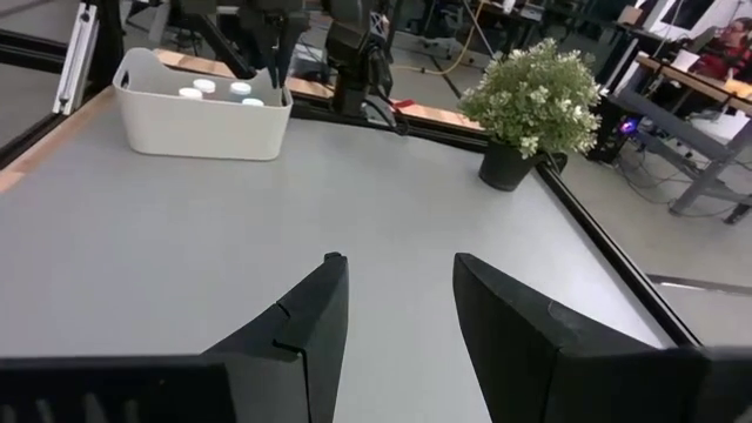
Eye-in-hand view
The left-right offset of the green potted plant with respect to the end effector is 189 mm right.
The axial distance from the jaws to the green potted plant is 396 mm.
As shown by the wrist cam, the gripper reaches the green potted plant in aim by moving up.
